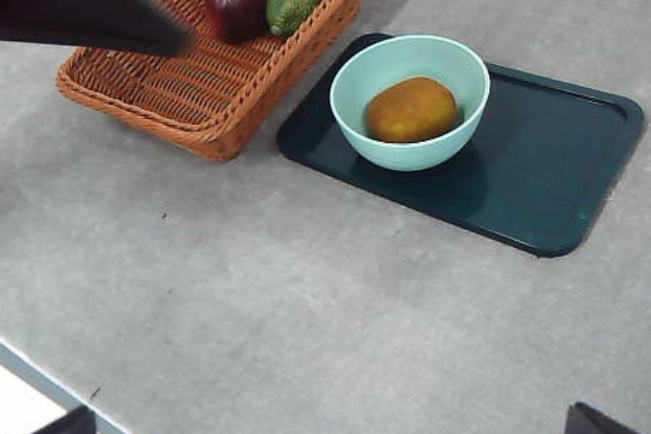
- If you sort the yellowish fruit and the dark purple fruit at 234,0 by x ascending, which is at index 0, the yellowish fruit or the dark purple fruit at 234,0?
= the dark purple fruit
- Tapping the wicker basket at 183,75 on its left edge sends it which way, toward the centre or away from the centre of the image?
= toward the centre
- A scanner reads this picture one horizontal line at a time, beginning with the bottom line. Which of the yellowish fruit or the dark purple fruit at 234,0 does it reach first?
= the yellowish fruit
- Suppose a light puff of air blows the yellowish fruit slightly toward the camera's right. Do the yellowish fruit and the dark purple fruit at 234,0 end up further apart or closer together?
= further apart
